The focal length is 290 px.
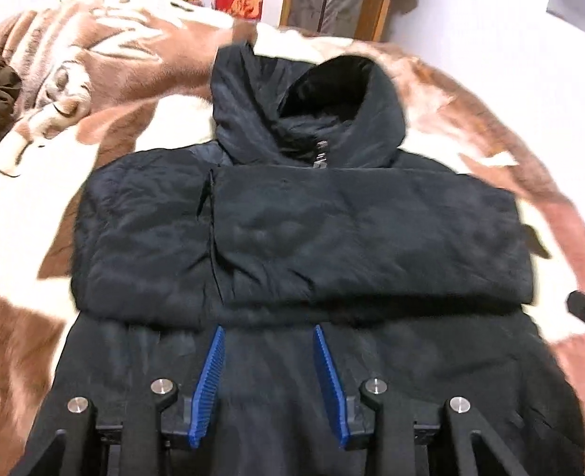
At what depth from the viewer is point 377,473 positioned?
0.045 m

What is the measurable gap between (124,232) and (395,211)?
22.2 centimetres

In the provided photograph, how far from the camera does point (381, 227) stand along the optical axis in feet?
0.739

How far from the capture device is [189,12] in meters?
0.479

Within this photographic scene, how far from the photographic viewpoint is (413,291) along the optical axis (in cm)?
20.5

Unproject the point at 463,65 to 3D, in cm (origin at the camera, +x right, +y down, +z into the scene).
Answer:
(112.7, -112.1, 138.0)

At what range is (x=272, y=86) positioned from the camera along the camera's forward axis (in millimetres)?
415

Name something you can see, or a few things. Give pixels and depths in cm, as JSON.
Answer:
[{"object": "jacket", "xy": [318, 233], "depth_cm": 21.5}]

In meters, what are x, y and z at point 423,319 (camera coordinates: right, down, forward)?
(0.110, 0.066, 0.216)

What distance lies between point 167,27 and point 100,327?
0.554 m

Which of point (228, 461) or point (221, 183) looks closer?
point (228, 461)

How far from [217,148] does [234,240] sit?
148 millimetres

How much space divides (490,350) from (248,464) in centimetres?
22.1

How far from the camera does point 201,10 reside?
0.520m

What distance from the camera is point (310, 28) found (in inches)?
93.54

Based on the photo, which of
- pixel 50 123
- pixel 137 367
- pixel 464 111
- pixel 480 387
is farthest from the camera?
pixel 464 111

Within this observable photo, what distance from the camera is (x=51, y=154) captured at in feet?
0.947

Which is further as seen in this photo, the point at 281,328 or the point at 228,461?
the point at 281,328
